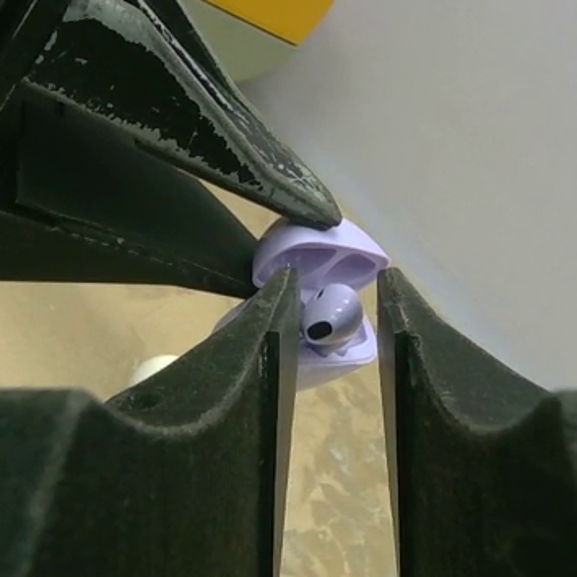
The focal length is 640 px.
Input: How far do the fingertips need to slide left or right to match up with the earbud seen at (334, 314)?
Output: left: 1mm
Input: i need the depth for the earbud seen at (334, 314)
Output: 158mm
